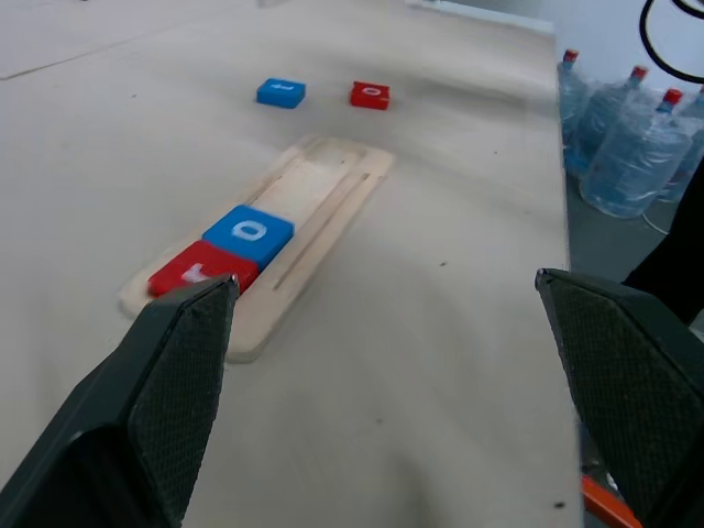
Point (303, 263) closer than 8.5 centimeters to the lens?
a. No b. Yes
a.
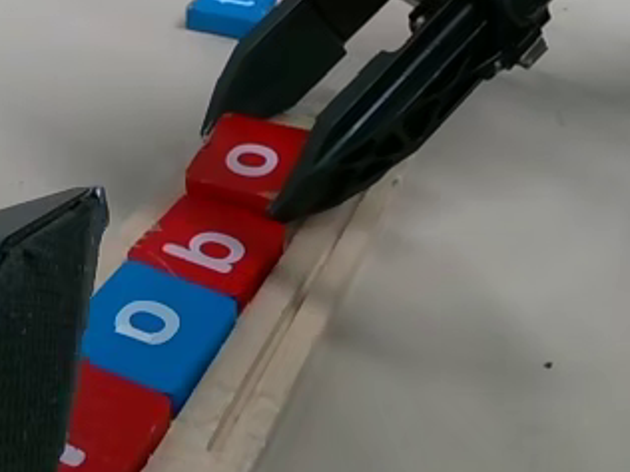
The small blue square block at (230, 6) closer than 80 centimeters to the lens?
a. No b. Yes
b.
